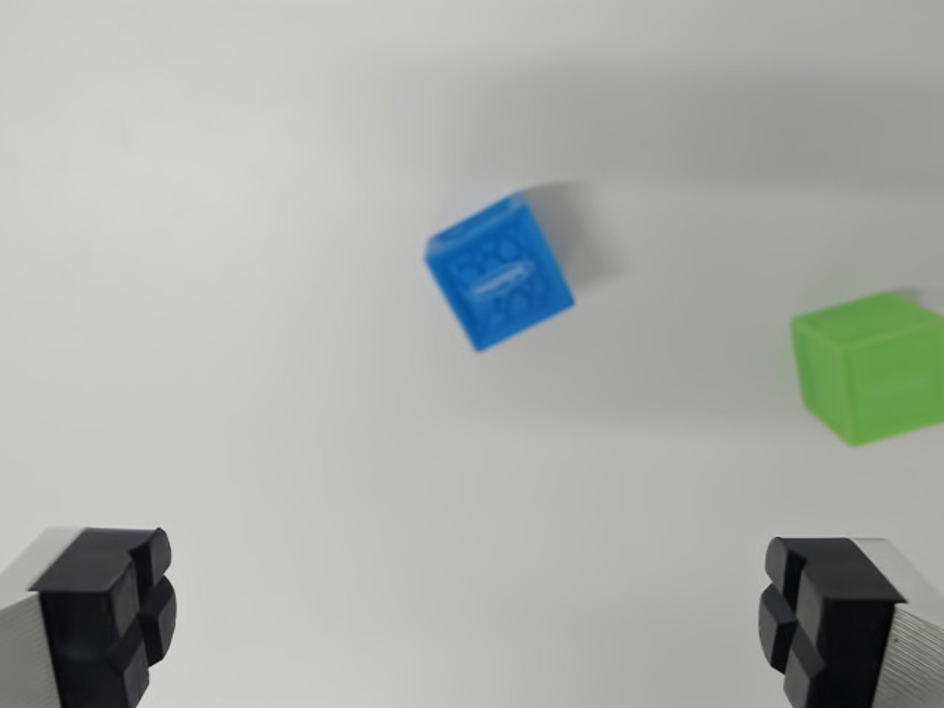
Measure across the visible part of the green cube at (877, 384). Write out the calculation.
Actual size ≈ 7.5 cm
Edges: (860, 298), (888, 437)
Size in the image = √((888 - 860)² + (437 - 298)²) = 142 px
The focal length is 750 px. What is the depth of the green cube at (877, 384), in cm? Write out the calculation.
Distance from the camera = focal length · actual size / size in the image = 750 · 7.5 / 142 = 39.6 cm
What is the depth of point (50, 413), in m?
0.419
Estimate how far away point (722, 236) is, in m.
0.396
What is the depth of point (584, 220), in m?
0.392
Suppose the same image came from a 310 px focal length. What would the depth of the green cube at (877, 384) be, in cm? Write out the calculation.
Distance from the camera = focal length · actual size / size in the image = 310 · 7.5 / 142 = 16.4 cm
